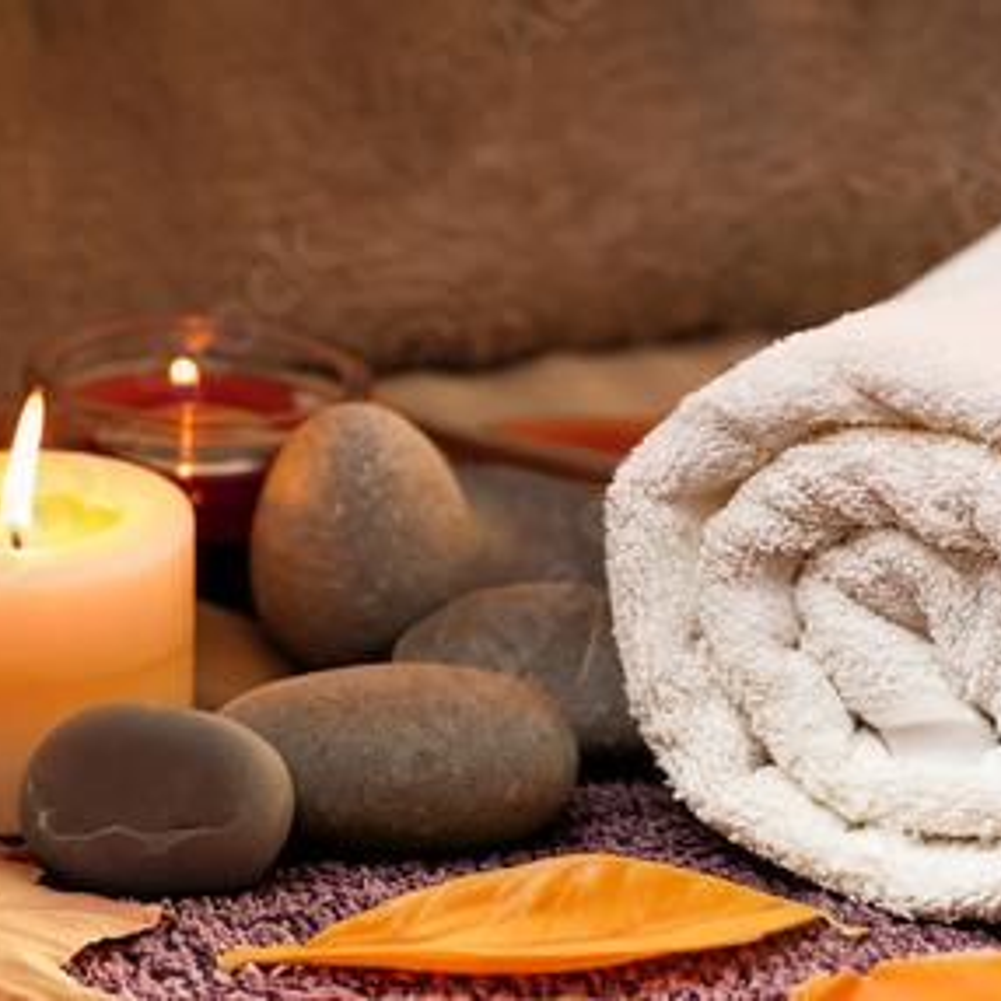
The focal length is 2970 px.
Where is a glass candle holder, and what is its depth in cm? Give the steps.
Pixel: (194, 400)
Edge pixels: (29, 383), (365, 397)
Size in the image = sqrt((365 - 29)^2 + (397 - 383)^2) = 336 px
Actual size: about 7.8 cm
Distance from the camera = focal length * actual size / size in the image = 2970 * 7.8 / 336 = 68.9 cm
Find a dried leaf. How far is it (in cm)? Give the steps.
Pixel: (547, 918)
Edge pixels: (218, 960), (820, 911)
Size in the image = sqrt((820 - 218)^2 + (960 - 911)^2) = 604 px
Actual size: about 10.9 cm
Distance from the camera = focal length * actual size / size in the image = 2970 * 10.9 / 604 = 53.6 cm
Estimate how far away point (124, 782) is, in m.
0.529
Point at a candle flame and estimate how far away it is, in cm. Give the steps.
Pixel: (22, 470)
Edge pixels: (12, 544), (36, 390)
Size in the image = sqrt((36 - 12)^2 + (544 - 390)^2) = 156 px
Actual size: about 3.0 cm
Distance from the camera = focal length * actual size / size in the image = 2970 * 3.0 / 156 = 57.1 cm
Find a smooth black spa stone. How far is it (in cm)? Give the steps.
Pixel: (414, 757)
Edge pixels: (222, 712), (575, 775)
Size in the image = sqrt((575 - 222)^2 + (775 - 712)^2) = 359 px
Actual size: about 6.7 cm
Distance from the camera = focal length * actual size / size in the image = 2970 * 6.7 / 359 = 55.4 cm
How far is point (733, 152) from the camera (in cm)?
87.1
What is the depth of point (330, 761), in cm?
55.3
